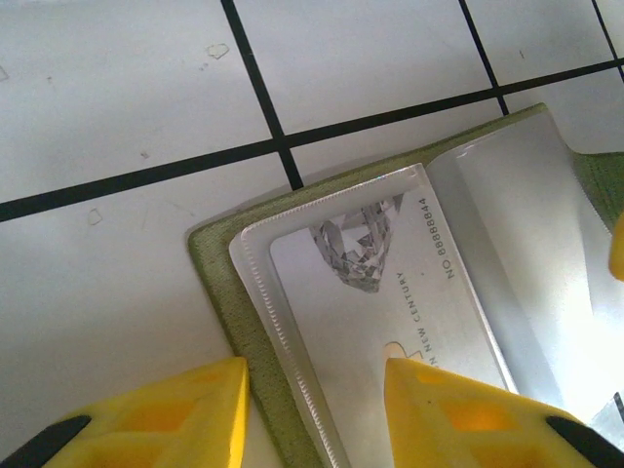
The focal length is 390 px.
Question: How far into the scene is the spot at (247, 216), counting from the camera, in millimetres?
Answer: The camera is 101 millimetres from the spot at (247, 216).

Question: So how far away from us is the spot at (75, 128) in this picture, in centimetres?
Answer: The spot at (75, 128) sits about 8.9 centimetres away.

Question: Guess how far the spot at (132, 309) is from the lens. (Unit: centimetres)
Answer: Roughly 8.7 centimetres.

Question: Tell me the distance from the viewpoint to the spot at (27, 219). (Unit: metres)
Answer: Roughly 0.082 metres.

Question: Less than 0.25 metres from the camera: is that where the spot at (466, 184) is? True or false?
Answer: True.

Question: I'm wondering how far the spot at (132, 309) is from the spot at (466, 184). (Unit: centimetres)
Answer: They're about 10.6 centimetres apart.

